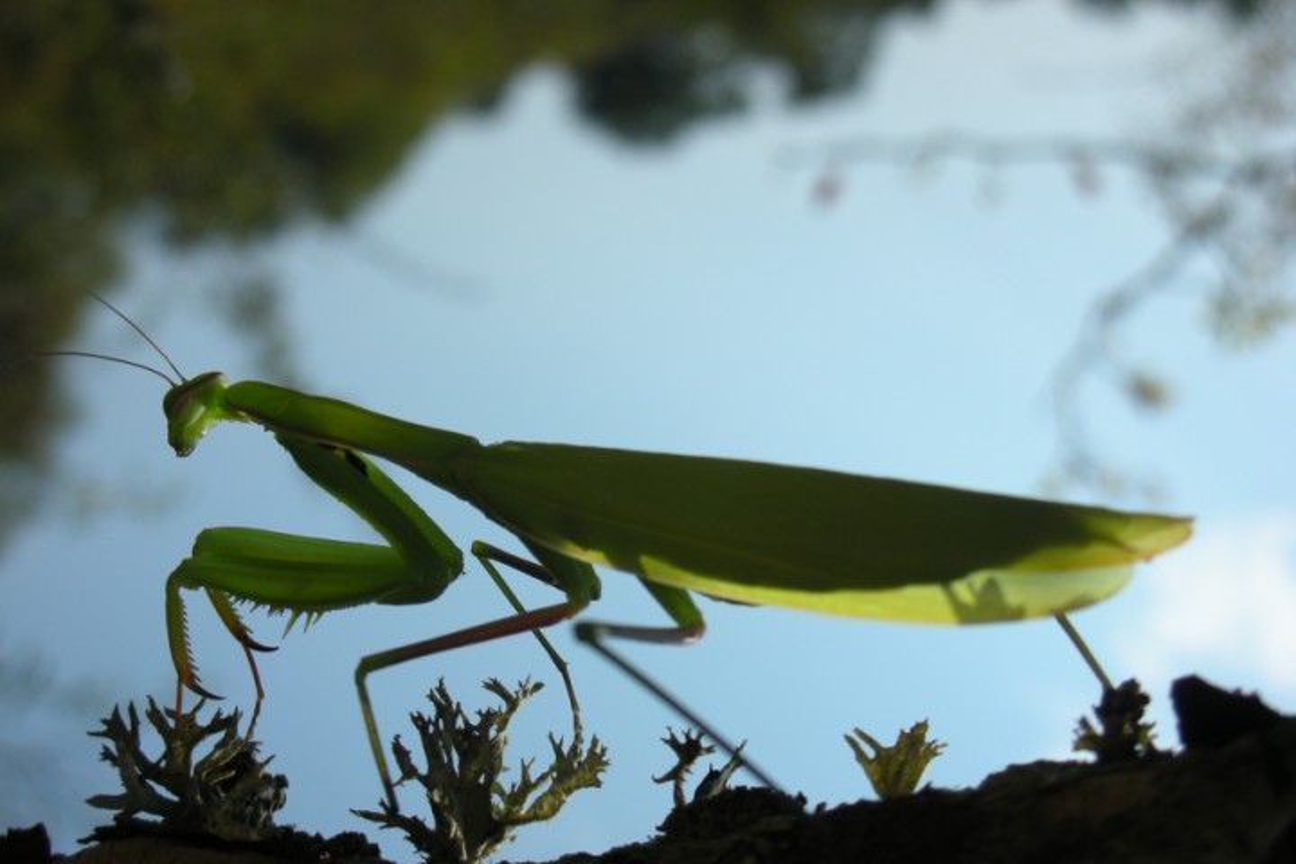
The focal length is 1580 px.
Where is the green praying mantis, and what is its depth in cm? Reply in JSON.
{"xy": [623, 535], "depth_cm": 10.5}
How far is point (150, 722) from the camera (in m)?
0.099
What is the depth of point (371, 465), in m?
0.117
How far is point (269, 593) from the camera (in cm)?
11.2
